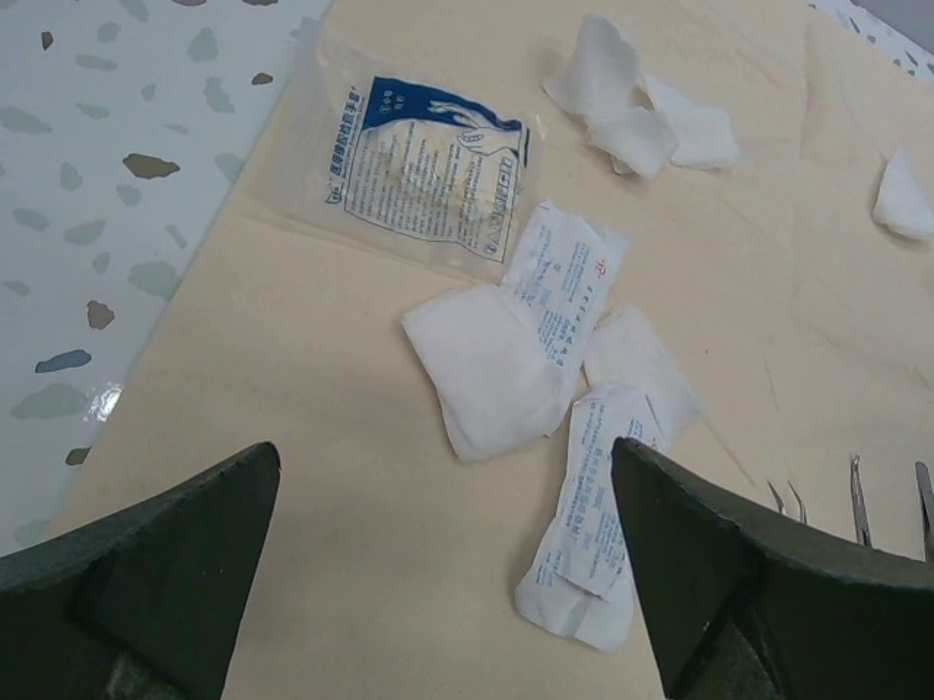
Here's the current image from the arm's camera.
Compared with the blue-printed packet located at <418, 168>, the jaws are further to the right in the image.
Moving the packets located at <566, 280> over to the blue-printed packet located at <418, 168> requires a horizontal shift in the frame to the left.
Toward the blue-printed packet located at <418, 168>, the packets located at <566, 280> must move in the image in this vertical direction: up.
